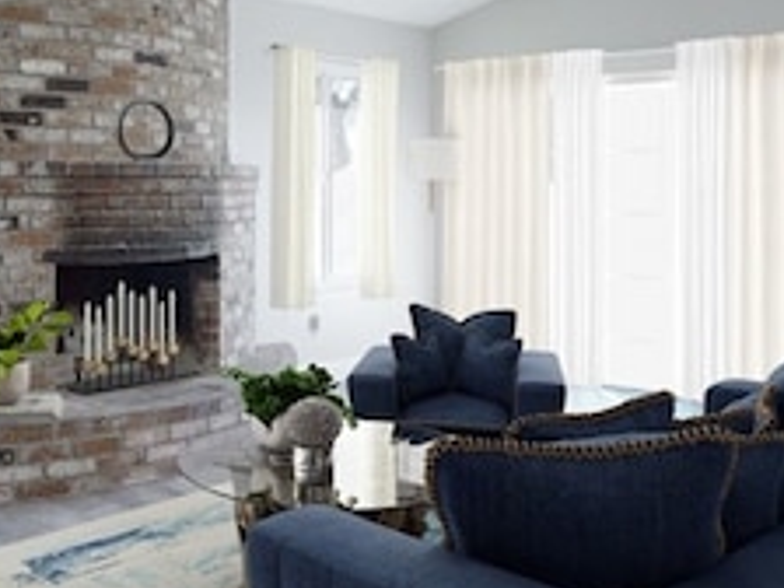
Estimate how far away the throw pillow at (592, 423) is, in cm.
204.2
